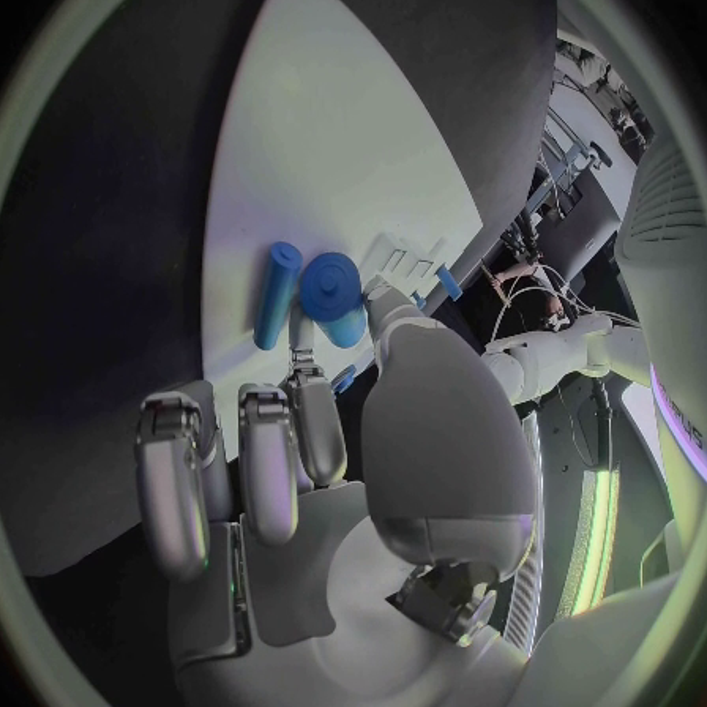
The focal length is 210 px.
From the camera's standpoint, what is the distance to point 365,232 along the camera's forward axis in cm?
12.3

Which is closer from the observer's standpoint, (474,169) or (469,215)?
(474,169)

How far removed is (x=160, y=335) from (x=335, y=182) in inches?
3.77

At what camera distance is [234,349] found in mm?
115

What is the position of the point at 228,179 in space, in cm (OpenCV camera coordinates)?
(-3.8, -4.4, 5.1)

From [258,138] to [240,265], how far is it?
1.66 inches

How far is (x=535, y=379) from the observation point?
32.6 centimetres

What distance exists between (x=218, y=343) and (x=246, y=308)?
0.074 ft

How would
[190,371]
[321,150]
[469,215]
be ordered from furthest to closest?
1. [469,215]
2. [190,371]
3. [321,150]

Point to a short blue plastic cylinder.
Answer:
(336, 297)

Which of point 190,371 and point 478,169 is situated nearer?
point 190,371

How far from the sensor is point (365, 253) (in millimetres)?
139

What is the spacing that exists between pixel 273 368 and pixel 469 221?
274 millimetres

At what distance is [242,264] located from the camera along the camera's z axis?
78 millimetres

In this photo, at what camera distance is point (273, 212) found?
7.2 cm

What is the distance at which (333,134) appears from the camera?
2.49 inches

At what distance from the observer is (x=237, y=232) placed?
6.6 cm

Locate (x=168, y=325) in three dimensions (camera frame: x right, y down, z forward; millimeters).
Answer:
(-83, -11, 73)
